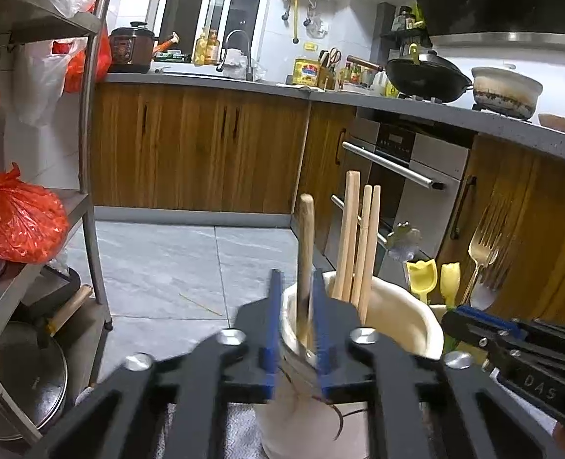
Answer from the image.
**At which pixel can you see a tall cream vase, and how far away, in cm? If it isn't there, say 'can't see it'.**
(316, 424), 11.6 cm

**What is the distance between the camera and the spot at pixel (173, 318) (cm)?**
Roughly 97.0 cm

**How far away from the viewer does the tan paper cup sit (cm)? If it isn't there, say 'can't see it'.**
can't see it

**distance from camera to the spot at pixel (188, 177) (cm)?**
Roughly 148.8 cm

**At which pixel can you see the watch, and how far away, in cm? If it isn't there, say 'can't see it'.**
can't see it

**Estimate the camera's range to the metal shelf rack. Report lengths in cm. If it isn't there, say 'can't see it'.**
Roughly 61.7 cm

